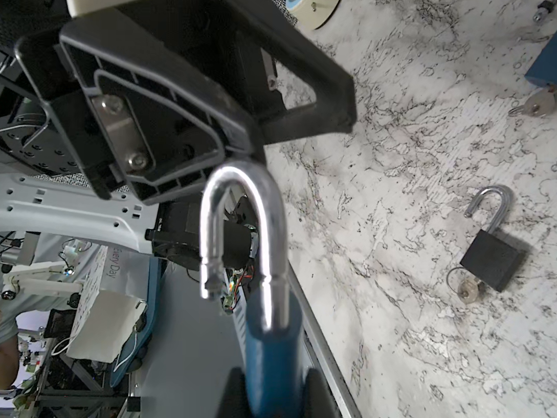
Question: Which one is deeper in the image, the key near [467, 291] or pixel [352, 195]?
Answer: Pixel [352, 195]

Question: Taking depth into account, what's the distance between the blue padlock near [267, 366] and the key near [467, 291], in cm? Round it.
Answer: 22 cm

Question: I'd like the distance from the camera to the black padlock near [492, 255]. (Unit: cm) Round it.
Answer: 23 cm

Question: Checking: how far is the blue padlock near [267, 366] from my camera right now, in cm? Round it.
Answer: 7 cm

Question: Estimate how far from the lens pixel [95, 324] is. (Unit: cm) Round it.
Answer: 83 cm

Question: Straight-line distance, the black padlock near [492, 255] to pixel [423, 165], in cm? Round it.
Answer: 10 cm

